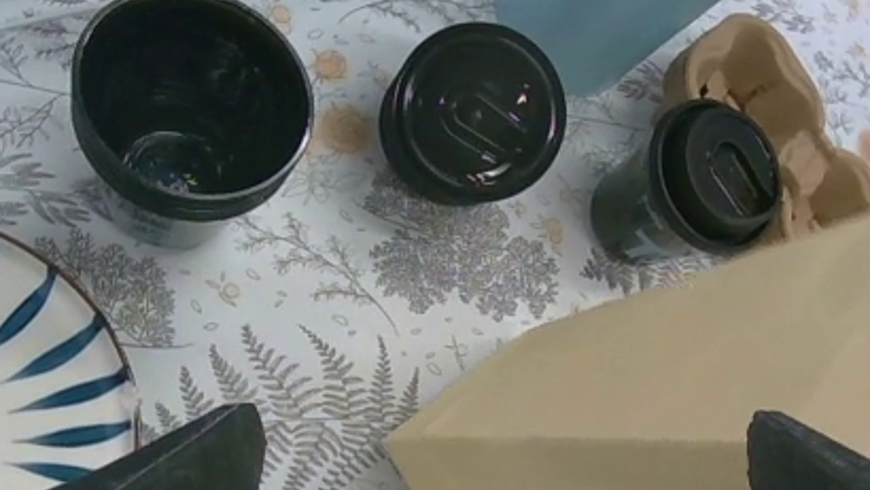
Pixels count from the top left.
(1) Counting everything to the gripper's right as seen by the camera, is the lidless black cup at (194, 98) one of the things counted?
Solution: no
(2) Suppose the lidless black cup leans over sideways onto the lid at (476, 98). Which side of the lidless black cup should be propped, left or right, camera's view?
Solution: right
